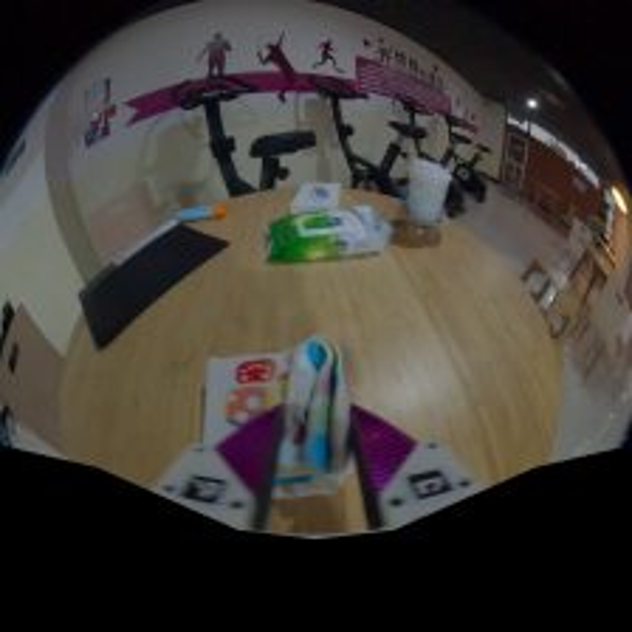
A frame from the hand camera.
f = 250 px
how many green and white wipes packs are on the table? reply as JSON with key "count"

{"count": 1}

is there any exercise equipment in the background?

Yes, there are exercise bikes along the wall.

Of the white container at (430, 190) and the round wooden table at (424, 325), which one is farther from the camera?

the white container

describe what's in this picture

A gripper with purple pads holds a folded, colorful patterned cloth over a round wooden table that also has a green and white wipes pack, a white cup and a black flat item on it, with exercise bikes behind.

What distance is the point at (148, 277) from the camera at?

roughly 380 mm

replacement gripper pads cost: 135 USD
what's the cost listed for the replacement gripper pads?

The replacement gripper pads cost 135 USD.

